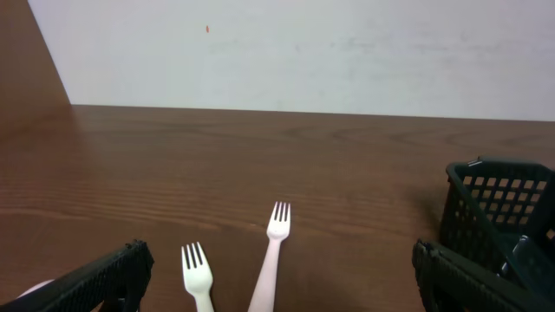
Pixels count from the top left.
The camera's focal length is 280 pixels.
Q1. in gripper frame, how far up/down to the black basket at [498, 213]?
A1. Down 4.6 inches.

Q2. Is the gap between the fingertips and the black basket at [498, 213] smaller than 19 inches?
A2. Yes.

